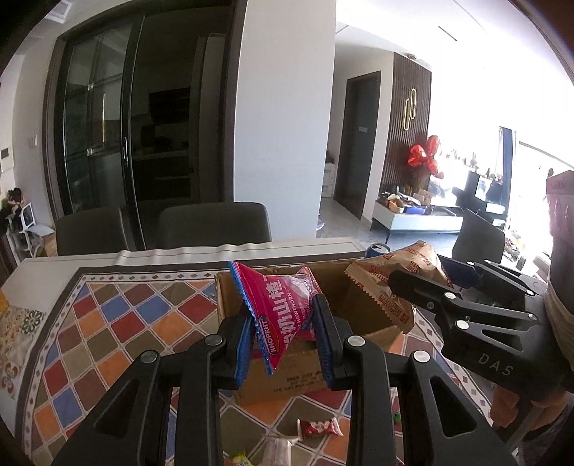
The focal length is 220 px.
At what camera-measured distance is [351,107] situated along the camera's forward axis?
287.6cm

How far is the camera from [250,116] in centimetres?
113.2

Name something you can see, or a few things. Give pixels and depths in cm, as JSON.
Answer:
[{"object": "open cardboard box", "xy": [287, 380], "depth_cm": 23.1}, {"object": "pink hawthorn snack packet", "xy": [283, 315], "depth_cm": 10.4}, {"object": "small red wrapped sweet", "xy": [319, 427], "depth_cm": 22.1}]

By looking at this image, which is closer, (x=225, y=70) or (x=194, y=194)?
(x=225, y=70)

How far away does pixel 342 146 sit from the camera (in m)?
3.233

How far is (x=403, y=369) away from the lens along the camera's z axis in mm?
63

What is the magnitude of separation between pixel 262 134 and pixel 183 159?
2092 millimetres

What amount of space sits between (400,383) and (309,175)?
1.452 metres

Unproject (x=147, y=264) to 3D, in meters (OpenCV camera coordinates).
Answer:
(-0.392, 0.058, 0.545)

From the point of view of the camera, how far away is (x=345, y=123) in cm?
305.1

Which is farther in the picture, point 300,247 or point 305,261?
point 300,247

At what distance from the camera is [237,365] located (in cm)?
6.9

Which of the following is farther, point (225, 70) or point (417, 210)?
point (417, 210)

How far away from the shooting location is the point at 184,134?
2.745 m

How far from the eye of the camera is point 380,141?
7.452ft

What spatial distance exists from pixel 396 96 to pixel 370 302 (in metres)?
2.615

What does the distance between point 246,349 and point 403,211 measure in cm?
248.6

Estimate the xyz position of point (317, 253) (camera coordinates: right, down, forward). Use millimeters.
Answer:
(101, 28, 674)
